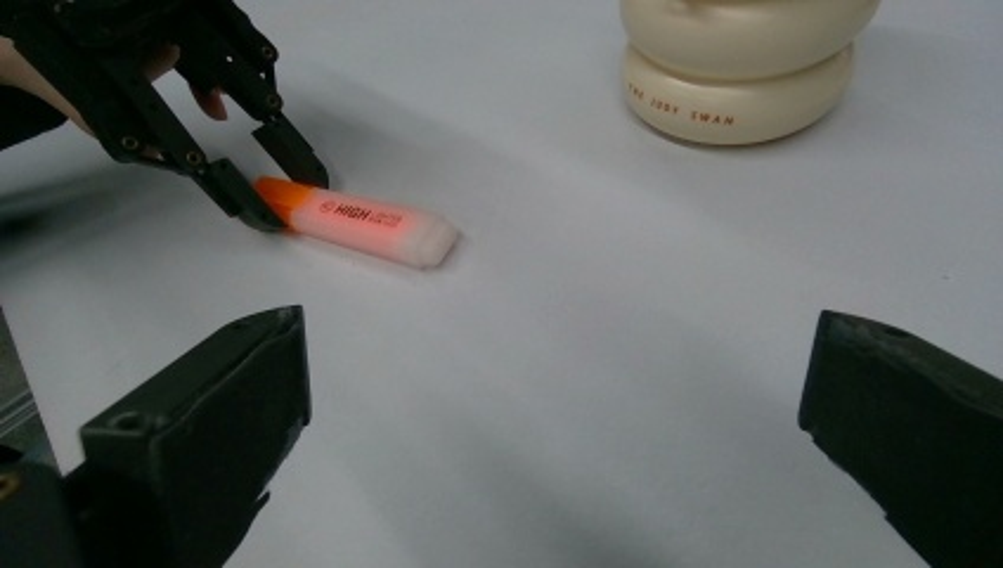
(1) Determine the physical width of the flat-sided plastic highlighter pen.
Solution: 24mm
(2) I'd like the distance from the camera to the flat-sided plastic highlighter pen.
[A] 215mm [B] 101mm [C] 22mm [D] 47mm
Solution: [A]
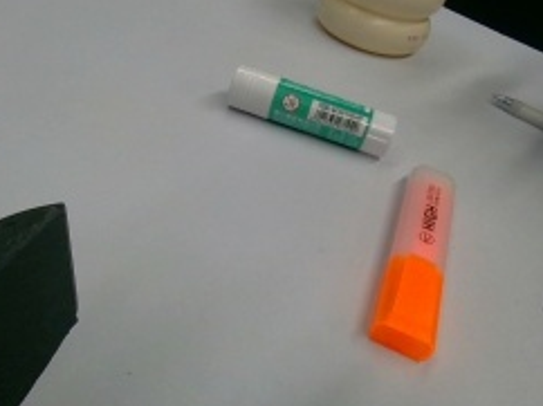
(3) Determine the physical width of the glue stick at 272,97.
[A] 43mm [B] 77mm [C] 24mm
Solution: [C]
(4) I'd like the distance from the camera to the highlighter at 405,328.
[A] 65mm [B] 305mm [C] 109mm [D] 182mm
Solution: [D]
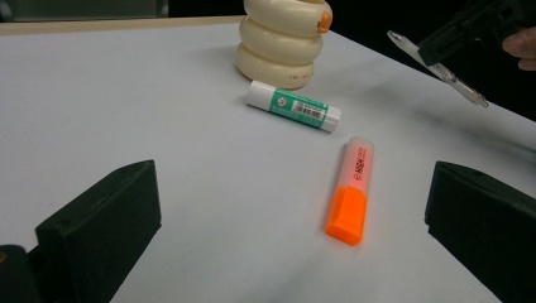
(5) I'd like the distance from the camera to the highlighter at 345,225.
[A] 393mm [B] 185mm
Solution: [B]
